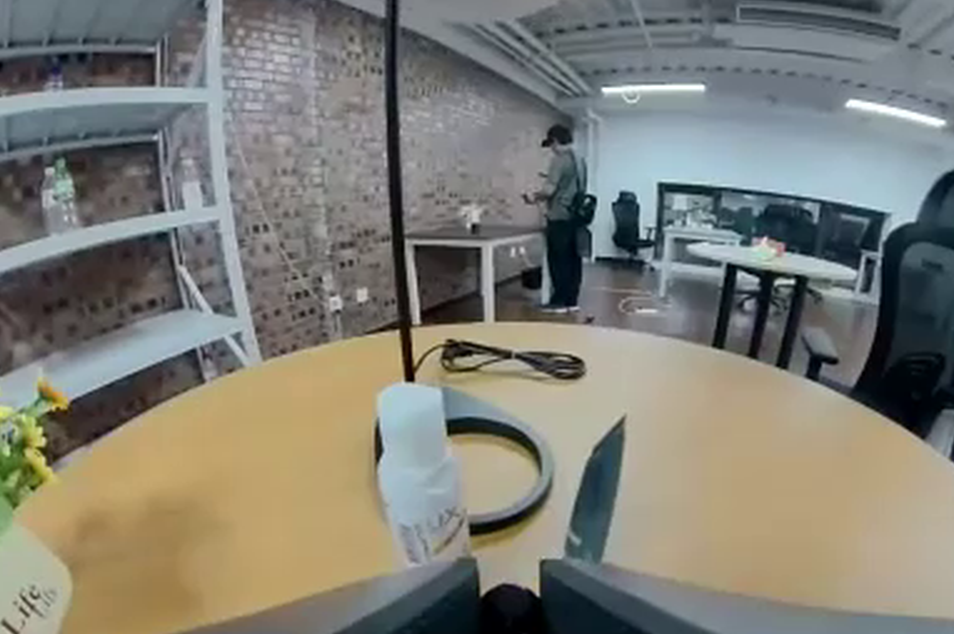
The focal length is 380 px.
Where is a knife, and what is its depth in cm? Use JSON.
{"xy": [600, 480], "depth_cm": 18.3}
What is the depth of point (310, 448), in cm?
34.2
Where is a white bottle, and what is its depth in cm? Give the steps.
Pixel: (418, 473)
Opposite edges: (377, 480), (456, 465)
Span in pixels = √((456 − 377)² + (480 − 465)²) = 80 px
Physical span ≈ 3.5 cm
Distance from the camera = focal length × physical span / span in pixels = 380 × 3.5 / 80 = 16.6 cm
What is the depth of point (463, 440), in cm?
36.1
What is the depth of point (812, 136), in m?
3.599
